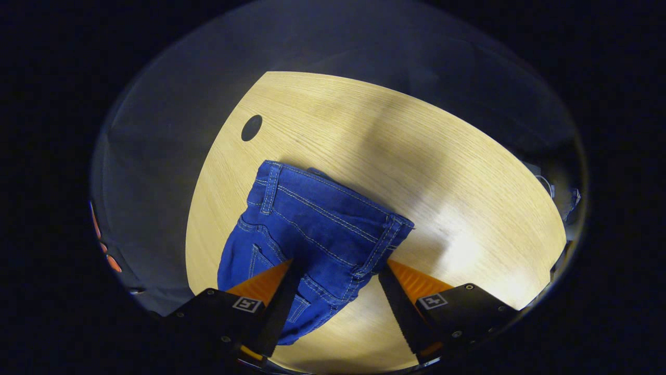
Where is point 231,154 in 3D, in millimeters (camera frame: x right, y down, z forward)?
(-189, -78, 257)

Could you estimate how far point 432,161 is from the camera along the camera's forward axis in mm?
128

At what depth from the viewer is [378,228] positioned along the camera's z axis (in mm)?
131

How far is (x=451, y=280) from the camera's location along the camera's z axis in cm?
10.3

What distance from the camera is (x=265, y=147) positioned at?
0.712ft

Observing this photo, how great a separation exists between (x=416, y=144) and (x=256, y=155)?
8.33 inches

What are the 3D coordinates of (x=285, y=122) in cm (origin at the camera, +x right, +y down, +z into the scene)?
(-6.7, -10.9, 20.7)

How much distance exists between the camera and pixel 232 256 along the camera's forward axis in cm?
18.4

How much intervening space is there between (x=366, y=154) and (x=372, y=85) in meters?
0.109

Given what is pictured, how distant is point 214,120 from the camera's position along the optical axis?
259 millimetres

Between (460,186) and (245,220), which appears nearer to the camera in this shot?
(460,186)

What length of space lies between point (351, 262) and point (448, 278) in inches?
3.80

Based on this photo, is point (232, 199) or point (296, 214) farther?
point (232, 199)

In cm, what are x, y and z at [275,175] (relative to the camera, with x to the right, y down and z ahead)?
(-6.1, -1.9, 16.4)

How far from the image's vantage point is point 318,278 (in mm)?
137

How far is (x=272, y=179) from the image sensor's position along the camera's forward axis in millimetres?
166

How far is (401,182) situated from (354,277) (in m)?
0.104

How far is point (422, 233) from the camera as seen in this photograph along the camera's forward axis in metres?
0.125

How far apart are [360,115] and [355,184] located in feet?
0.287

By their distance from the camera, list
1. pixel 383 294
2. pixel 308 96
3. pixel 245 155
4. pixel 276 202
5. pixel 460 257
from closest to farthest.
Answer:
pixel 460 257, pixel 383 294, pixel 276 202, pixel 308 96, pixel 245 155

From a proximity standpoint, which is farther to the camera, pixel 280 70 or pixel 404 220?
pixel 280 70

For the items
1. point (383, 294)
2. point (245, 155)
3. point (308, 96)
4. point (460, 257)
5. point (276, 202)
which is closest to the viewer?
point (460, 257)

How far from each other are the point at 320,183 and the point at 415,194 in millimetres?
87
